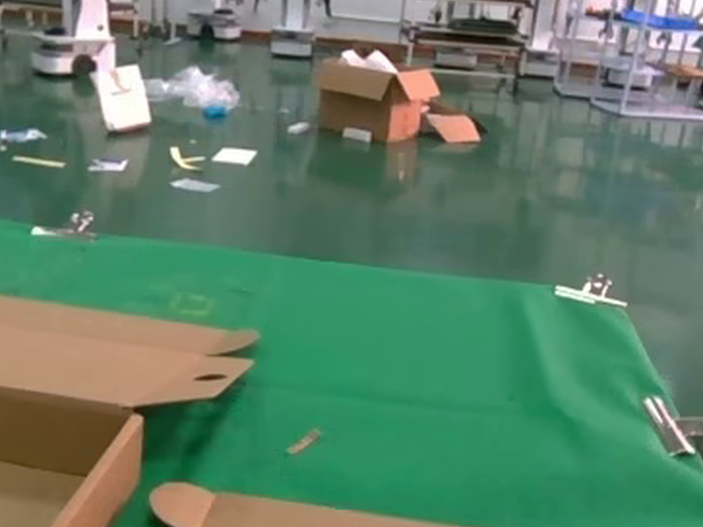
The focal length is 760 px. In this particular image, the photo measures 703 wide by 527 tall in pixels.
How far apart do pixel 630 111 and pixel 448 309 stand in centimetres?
560.8

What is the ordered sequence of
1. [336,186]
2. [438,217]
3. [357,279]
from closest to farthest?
[357,279] → [438,217] → [336,186]

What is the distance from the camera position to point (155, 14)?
695.4 cm

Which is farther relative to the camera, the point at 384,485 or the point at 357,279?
the point at 357,279

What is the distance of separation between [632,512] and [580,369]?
0.637 feet

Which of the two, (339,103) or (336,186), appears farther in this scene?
(339,103)

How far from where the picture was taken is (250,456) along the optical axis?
1.747 ft

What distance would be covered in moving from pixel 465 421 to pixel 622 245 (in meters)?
2.84

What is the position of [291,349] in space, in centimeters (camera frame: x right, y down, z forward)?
(-5.3, 7.6, 67.8)

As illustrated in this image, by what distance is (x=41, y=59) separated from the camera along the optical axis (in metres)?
5.51

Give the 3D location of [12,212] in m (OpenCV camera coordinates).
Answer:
(-1.346, -0.204, 2.977)

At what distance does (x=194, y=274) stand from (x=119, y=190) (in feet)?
8.66

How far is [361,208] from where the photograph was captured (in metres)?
3.40

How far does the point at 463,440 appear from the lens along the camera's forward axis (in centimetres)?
57.2

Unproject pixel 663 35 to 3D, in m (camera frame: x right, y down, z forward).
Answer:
(2.659, -1.943, 6.418)

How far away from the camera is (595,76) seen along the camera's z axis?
651.1cm

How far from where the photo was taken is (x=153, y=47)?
6456mm

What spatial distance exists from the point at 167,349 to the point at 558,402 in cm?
33.2

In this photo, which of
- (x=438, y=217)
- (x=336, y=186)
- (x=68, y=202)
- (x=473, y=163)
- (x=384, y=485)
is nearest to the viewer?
(x=384, y=485)

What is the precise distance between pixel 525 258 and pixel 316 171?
1.29m

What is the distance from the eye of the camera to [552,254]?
3053mm

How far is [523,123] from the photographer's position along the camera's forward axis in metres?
5.29

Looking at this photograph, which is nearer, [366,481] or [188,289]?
[366,481]
